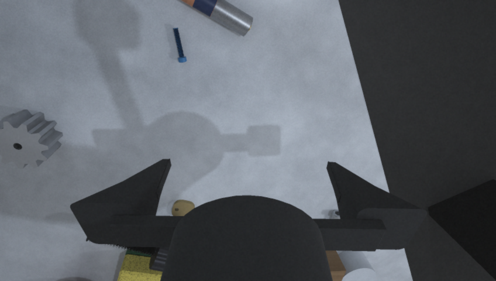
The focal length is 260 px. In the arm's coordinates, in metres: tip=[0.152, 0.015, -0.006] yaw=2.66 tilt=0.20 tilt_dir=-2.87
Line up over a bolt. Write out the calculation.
Bolt: at (179, 46)
Spot straight below the gripper: (237, 116)
Gap right in the image ≈ -0.042 m
Gap up in the image ≈ 0.059 m
Image right, in the arm's axes = (cos(yaw), sin(yaw)) = (cos(2.66), sin(2.66)) = (-0.886, 0.463)
Image up, in the arm's axes = (-sin(yaw), cos(yaw)) = (-0.463, -0.886)
Move = gap right × image right + gap up × image up = -0.042 × (-0.886, 0.463) + 0.059 × (-0.463, -0.886) = (0.010, -0.072) m
Goal = tip + move = (0.152, 0.015) + (0.010, -0.072) = (0.162, -0.057) m
Distance to move = √(0.010² + (-0.072)²) = 0.073 m
Lined up to begin with (within 0.02 m)? 0.073 ≥ 0.02, so no
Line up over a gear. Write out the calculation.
Gear: at (28, 139)
Spot straight below the gripper: (237, 116)
Gap right in the image ≈ -0.154 m
Gap up in the image ≈ -0.001 m
Image right, in the arm's axes = (cos(yaw), sin(yaw)) = (cos(2.66), sin(2.66)) = (-0.886, 0.463)
Image up, in the arm's axes = (-sin(yaw), cos(yaw)) = (-0.463, -0.886)
Move = gap right × image right + gap up × image up = -0.154 × (-0.886, 0.463) + (-0.001) × (-0.463, -0.886) = (0.137, -0.070) m
Goal = tip + move = (0.152, 0.015) + (0.137, -0.070) = (0.289, -0.055) m
Distance to move = √(0.137² + (-0.070)²) = 0.154 m
Lined up to begin with (within 0.02 m)? 0.154 ≥ 0.02, so no
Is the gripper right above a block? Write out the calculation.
Block: at (336, 266)
Spot straight below the gripper: (237, 116)
Gap right in the image ≈ 0.113 m
Gap up in the image ≈ -0.186 m
Image right, in the arm's axes = (cos(yaw), sin(yaw)) = (cos(2.66), sin(2.66)) = (-0.886, 0.463)
Image up, in the arm's axes = (-sin(yaw), cos(yaw)) = (-0.463, -0.886)
Move = gap right × image right + gap up × image up = 0.113 × (-0.886, 0.463) + (-0.186) × (-0.463, -0.886) = (-0.014, 0.217) m
Goal = tip + move = (0.152, 0.015) + (-0.014, 0.217) = (0.138, 0.232) m
Distance to move = √((-0.014)² + 0.217²) = 0.217 m
Lined up (within 0.02 m)? 0.217 ≥ 0.02, so no
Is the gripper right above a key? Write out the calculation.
Key: at (182, 207)
Spot straight below the gripper: (237, 116)
Gap right in the image ≈ -0.056 m
Gap up in the image ≈ -0.094 m
Image right, in the arm's axes = (cos(yaw), sin(yaw)) = (cos(2.66), sin(2.66)) = (-0.886, 0.463)
Image up, in the arm's axes = (-sin(yaw), cos(yaw)) = (-0.463, -0.886)
Move = gap right × image right + gap up × image up = -0.056 × (-0.886, 0.463) + (-0.094) × (-0.463, -0.886) = (0.093, 0.057) m
Goal = tip + move = (0.152, 0.015) + (0.093, 0.057) = (0.245, 0.072) m
Distance to move = √(0.093² + 0.057²) = 0.109 m
Lined up (within 0.02 m)? 0.109 ≥ 0.02, so no
